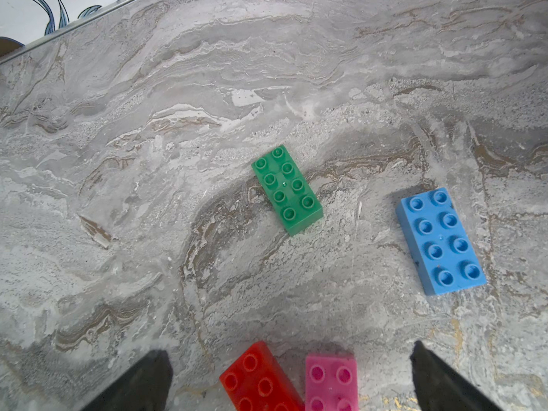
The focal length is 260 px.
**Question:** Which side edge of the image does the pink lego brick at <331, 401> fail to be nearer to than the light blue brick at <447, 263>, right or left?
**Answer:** right

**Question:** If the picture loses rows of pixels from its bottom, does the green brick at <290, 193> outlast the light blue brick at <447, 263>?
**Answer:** yes

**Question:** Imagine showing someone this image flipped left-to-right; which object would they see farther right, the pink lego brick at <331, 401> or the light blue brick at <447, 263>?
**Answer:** the pink lego brick

